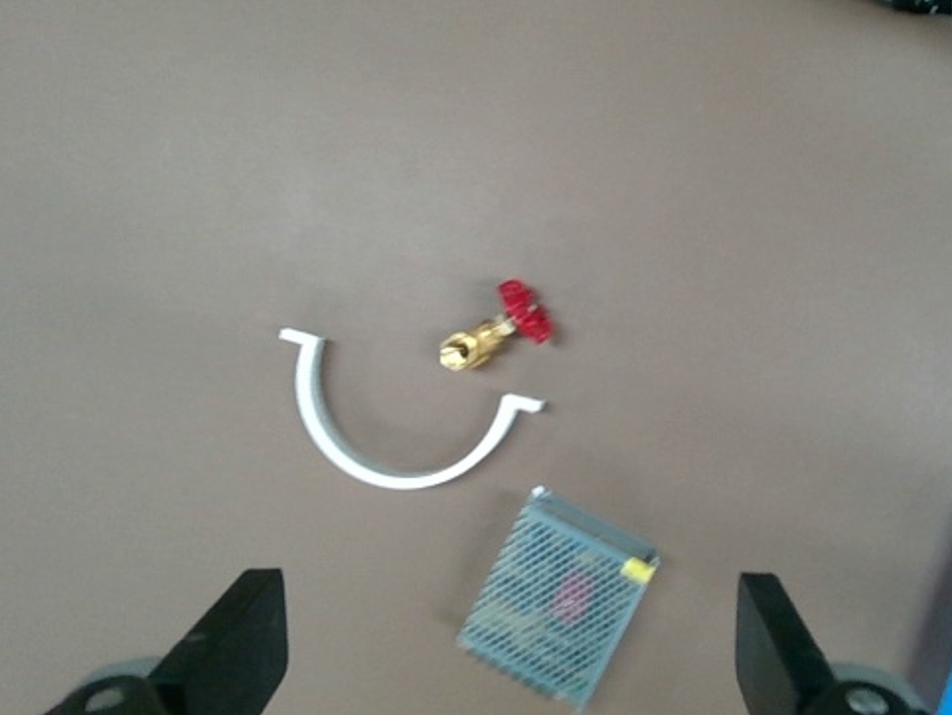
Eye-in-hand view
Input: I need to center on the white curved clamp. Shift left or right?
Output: left
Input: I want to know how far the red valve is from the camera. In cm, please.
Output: 52.9 cm
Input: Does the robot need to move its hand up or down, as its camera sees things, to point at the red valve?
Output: up
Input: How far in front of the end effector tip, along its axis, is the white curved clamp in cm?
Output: 39.5 cm
